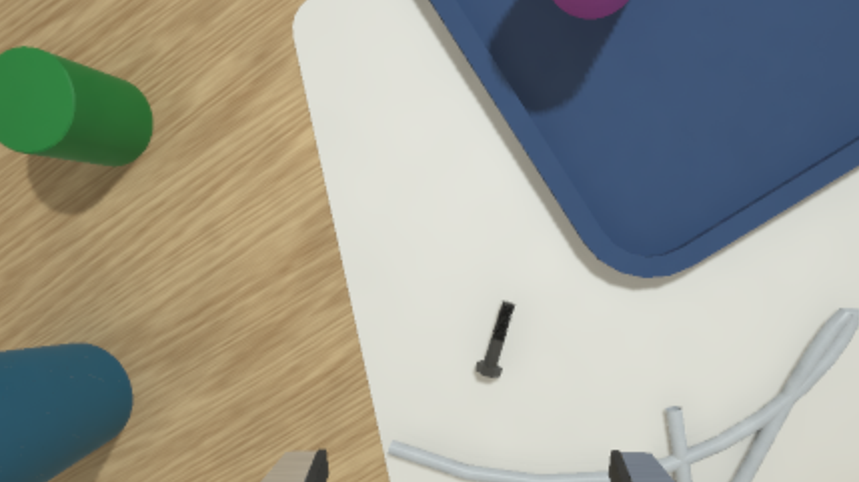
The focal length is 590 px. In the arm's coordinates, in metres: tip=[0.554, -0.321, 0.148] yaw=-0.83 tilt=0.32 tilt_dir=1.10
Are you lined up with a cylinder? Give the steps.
Cylinder: at (63, 109)
Going straight down, the gripper lands at: (500, 358)
Error right in the image: about -0.156 m
Error up in the image: about 0.095 m
Image right, in the arm's axes = (cos(yaw), sin(yaw)) = (cos(-0.83), sin(-0.83)) = (0.675, -0.738)
Image up, in the arm's axes = (-sin(yaw), cos(yaw)) = (0.738, 0.675)
Move = error right * image right + error up * image up = -0.156 * (0.675, -0.738) + 0.095 * (0.738, 0.675) = (-0.035, 0.179) m
Target = tip + move = (0.554, -0.321) + (-0.035, 0.179) = (0.519, -0.142) m
Distance to move = sqrt((-0.035)^2 + 0.179^2) = 0.182 m
Lined up (within 0.02 m)? 0.182 >= 0.02, so no
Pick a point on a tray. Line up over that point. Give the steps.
Tray: at (709, 69)
Going straight down, the gripper lands at: (500, 358)
Error right in the image: about 0.078 m
Error up in the image: about 0.115 m
Image right, in the arm's axes = (cos(yaw), sin(yaw)) = (cos(-0.83), sin(-0.83)) = (0.675, -0.738)
Image up, in the arm's axes = (-sin(yaw), cos(yaw)) = (0.738, 0.675)
Move = error right * image right + error up * image up = 0.078 * (0.675, -0.738) + 0.115 * (0.738, 0.675) = (0.138, 0.020) m
Target = tip + move = (0.554, -0.321) + (0.138, 0.020) = (0.692, -0.301) m
Distance to move = sqrt(0.138^2 + 0.020^2) = 0.139 m
Already lined up (within 0.02 m)? 0.139 >= 0.02, so no
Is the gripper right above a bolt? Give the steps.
Bolt: at (495, 343)
Going straight down, the gripper lands at: (500, 358)
Error right in the image: about -0.002 m
Error up in the image: about 0.008 m
Image right, in the arm's axes = (cos(yaw), sin(yaw)) = (cos(-0.83), sin(-0.83)) = (0.675, -0.738)
Image up, in the arm's axes = (-sin(yaw), cos(yaw)) = (0.738, 0.675)
Move = error right * image right + error up * image up = -0.002 * (0.675, -0.738) + 0.008 * (0.738, 0.675) = (0.005, 0.007) m
Target = tip + move = (0.554, -0.321) + (0.005, 0.007) = (0.559, -0.314) m
Distance to move = sqrt(0.005^2 + 0.007^2) = 0.009 m
Lined up (within 0.02 m)? 0.009 < 0.02, so yes
